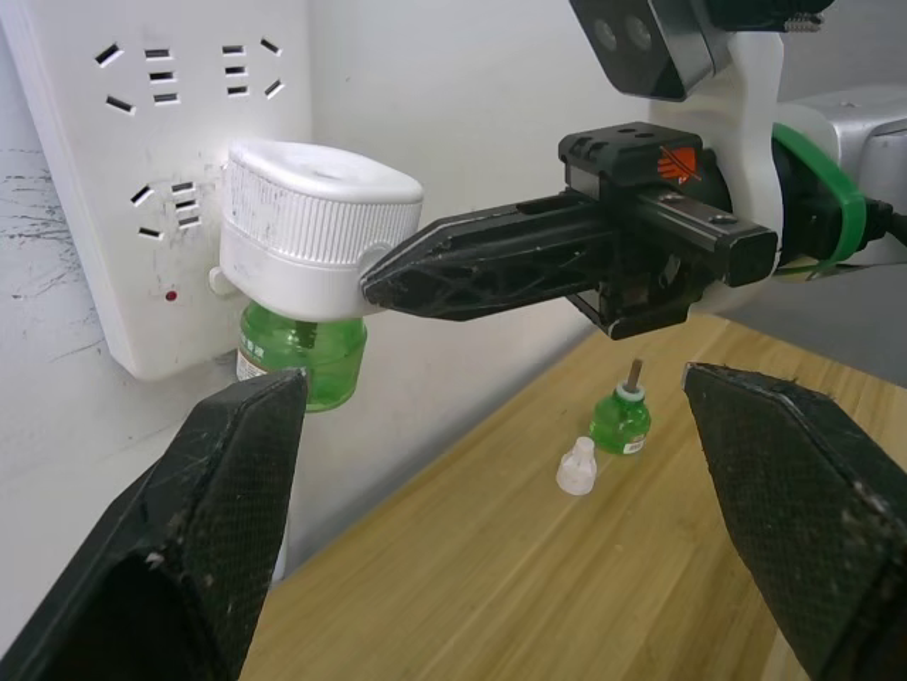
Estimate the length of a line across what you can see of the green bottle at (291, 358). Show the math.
Real size ≈ 3.8 cm
Edge pixels: (240, 350), (359, 369)
Size in pixels = √((359 - 240)² + (369 - 350)²) = 121 px
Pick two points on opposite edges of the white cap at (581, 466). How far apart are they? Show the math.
Real size ≈ 2.4 cm
Edge pixels: (560, 466), (595, 466)
Size in pixels = 595 - 560 = 35 px
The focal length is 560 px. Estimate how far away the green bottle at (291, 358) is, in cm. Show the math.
Distance = focal length × real size / size in pixels = 560 × 3.8 / 121 = 17.6 cm
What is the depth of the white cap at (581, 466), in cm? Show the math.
Distance = focal length × real size / size in pixels = 560 × 2.4 / 35 = 38.4 cm
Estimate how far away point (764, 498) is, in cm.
7.7
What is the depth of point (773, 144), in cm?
16.4
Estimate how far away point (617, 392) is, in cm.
40.9
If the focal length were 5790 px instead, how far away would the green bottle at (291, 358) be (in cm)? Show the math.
Distance = focal length × real size / size in pixels = 5790 × 3.8 / 121 = 181.8 cm
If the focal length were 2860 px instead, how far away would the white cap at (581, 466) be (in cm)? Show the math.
Distance = focal length × real size / size in pixels = 2860 × 2.4 / 35 = 196.1 cm
